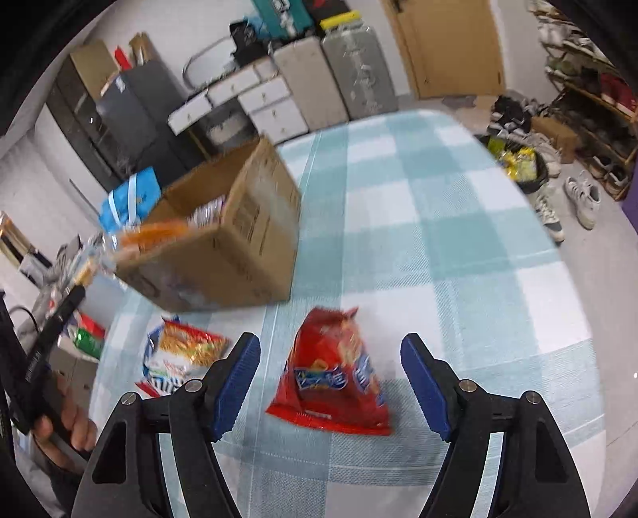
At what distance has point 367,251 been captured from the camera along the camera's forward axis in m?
0.233

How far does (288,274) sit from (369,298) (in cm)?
8.0

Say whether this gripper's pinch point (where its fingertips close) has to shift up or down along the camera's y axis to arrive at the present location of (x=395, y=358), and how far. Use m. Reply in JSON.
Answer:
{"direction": "down", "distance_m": 0.023}

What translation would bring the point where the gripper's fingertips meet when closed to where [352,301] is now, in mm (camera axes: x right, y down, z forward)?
(17, -15, 78)

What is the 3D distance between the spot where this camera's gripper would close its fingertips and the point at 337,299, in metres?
0.086

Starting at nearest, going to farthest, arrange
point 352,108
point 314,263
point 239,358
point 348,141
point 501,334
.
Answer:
point 239,358
point 501,334
point 314,263
point 348,141
point 352,108

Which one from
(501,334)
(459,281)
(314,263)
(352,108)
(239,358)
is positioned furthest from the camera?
(352,108)

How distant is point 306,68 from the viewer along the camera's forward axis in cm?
120.1

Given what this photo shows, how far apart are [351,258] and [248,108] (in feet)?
5.948

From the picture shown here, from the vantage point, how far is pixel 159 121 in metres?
1.408

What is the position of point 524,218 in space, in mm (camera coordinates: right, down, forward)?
(199, -59, 187)

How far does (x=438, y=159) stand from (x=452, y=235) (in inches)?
5.74

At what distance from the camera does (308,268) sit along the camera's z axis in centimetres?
24.7

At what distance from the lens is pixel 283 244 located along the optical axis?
23.2 centimetres

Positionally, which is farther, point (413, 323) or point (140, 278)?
point (140, 278)

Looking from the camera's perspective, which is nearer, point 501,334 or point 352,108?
point 501,334

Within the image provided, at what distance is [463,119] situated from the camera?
51.69 inches

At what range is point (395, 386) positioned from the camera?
0.154m

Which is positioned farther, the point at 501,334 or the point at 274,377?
the point at 274,377

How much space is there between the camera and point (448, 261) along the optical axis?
0.195m

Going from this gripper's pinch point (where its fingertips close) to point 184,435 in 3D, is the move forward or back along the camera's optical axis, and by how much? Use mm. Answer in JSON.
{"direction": "back", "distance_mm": 81}

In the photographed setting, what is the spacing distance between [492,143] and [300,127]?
57.73 inches

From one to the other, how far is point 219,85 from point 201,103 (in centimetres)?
20.1

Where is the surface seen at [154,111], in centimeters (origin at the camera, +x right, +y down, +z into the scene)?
(-152.7, -142.2, 132.9)

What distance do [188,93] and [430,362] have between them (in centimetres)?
274.2

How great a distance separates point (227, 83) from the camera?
1238 millimetres

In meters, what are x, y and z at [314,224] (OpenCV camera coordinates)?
(-0.019, -0.061, 0.285)
